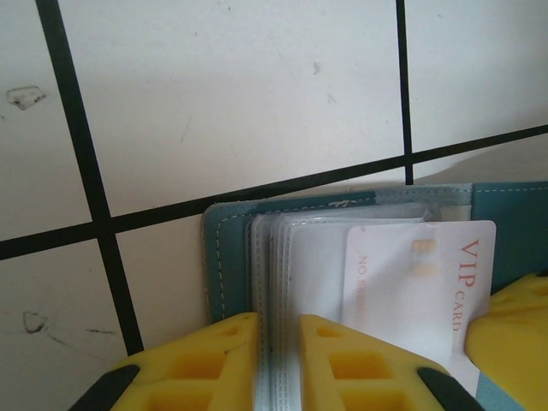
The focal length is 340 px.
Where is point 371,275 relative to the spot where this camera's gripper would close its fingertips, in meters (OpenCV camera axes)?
(0.028, -0.014, 0.006)

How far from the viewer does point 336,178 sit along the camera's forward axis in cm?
10.7

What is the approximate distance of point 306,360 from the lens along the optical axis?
0.222 ft

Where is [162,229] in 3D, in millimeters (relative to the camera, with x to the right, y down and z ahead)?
(-28, 5, 85)

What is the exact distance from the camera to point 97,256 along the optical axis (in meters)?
0.079

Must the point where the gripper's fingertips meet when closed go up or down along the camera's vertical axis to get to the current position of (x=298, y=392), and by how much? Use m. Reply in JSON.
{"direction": "down", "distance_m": 0.019}

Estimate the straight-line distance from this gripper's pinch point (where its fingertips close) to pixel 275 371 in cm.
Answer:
1.3

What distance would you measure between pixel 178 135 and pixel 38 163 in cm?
3.0

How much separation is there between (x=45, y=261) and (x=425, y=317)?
0.108m

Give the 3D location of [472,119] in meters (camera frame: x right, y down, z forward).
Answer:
(0.080, -0.035, 0.134)

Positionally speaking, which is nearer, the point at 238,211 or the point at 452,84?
the point at 238,211

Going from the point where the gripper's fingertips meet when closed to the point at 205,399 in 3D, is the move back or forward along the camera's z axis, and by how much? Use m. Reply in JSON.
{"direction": "back", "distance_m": 0.037}

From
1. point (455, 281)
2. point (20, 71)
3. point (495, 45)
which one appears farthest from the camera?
point (495, 45)

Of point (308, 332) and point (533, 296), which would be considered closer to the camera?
point (308, 332)

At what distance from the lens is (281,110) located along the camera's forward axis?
0.312 feet

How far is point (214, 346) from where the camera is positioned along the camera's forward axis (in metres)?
0.071

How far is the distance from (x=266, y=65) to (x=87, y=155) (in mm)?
51

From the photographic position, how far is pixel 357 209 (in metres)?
0.101

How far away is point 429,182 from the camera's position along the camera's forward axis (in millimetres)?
127

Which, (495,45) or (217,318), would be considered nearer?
(217,318)

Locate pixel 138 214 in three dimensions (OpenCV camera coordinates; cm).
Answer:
(-3.2, 0.2, 8.2)

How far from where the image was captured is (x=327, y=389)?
57 millimetres

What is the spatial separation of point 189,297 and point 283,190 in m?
0.040

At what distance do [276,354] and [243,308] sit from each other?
1.6 cm

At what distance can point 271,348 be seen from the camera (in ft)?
0.314

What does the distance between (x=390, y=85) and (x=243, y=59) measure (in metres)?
0.052

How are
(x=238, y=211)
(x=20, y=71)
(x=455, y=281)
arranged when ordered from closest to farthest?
(x=20, y=71)
(x=238, y=211)
(x=455, y=281)
